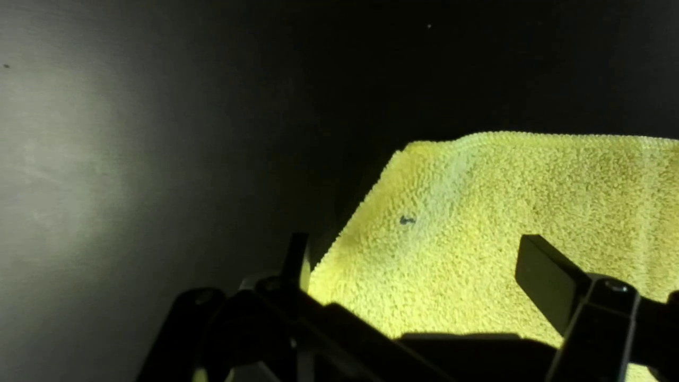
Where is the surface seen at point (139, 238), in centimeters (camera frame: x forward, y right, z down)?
(18.3, -9.5, 2.1)

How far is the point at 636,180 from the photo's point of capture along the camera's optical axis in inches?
7.10

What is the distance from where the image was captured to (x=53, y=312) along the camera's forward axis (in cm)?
19.4

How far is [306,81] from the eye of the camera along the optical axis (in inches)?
6.41

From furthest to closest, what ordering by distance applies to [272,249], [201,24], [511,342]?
[272,249], [201,24], [511,342]

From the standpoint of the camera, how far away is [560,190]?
18.1cm

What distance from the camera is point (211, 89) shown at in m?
0.161

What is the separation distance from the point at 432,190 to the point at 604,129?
0.084 metres

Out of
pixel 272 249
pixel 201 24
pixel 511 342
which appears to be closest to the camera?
pixel 511 342

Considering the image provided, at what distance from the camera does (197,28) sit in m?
0.153

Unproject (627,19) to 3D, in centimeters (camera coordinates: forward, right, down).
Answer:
(16.3, 12.0, -7.2)

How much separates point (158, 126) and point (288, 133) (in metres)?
0.055

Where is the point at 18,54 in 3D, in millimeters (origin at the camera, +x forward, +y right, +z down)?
(152, -126, -54)

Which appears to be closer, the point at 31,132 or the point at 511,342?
the point at 511,342

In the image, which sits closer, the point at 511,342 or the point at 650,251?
the point at 511,342

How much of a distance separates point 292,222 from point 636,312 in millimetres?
132

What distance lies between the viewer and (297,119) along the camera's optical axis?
0.168 m

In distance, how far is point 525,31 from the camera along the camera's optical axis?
16.2cm

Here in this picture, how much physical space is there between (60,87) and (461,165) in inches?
6.74

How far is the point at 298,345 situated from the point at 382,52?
0.119m

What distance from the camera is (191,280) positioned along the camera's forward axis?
0.193 meters

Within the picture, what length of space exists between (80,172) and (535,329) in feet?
0.749
